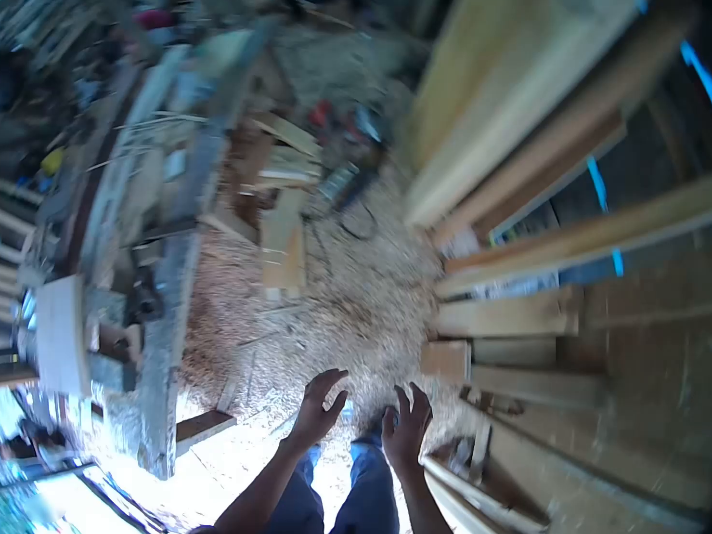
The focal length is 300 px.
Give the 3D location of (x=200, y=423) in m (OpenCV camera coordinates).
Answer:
(-0.634, 0.656, 0.987)

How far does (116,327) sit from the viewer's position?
0.729m

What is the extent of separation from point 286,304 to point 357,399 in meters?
0.538

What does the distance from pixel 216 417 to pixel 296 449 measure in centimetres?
91.9

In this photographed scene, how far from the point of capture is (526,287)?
3.807ft

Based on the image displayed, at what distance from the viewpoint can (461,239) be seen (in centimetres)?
120.6

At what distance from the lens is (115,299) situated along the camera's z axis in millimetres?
722

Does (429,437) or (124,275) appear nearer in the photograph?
(124,275)

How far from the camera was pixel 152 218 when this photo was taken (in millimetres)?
842

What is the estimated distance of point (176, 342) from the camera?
2.557ft

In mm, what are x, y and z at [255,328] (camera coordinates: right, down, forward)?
(-459, 280, 1284)

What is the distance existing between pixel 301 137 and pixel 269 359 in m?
1.103

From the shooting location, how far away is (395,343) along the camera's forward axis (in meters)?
1.180

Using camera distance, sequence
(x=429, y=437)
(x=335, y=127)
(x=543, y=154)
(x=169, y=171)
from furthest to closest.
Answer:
(x=335, y=127) > (x=429, y=437) > (x=169, y=171) > (x=543, y=154)

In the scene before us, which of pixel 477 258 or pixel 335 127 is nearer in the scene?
pixel 477 258

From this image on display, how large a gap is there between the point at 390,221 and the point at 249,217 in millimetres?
644

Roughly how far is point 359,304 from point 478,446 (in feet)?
2.522

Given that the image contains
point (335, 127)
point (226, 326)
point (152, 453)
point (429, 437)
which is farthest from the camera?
point (335, 127)

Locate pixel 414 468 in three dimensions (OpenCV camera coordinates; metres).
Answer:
(0.112, 0.356, 0.434)

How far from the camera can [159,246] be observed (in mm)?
805

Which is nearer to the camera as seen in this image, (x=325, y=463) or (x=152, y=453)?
(x=152, y=453)

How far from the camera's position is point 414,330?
1178 mm

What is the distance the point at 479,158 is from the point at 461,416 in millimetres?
1026
